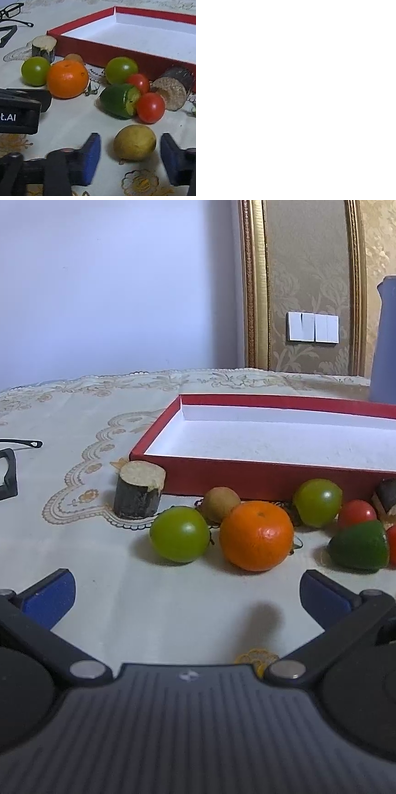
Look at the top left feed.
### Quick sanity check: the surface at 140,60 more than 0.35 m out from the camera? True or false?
false

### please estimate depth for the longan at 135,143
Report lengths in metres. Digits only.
0.163

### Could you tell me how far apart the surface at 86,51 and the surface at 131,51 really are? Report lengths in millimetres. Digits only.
70

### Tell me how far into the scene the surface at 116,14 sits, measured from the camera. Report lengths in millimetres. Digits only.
462

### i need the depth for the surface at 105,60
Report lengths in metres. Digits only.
0.293

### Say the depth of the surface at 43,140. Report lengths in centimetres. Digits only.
20.2

